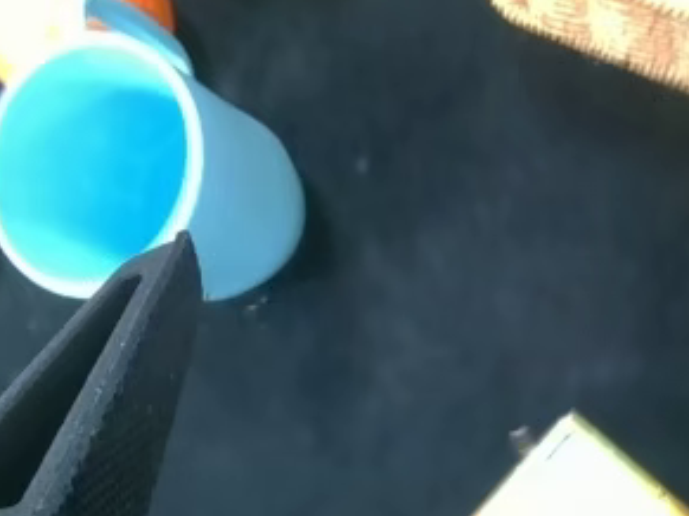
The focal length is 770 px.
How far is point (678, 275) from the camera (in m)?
0.274
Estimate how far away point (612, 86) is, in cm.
28.4
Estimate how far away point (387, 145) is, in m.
0.307
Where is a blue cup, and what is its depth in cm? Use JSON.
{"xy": [126, 159], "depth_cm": 28.4}
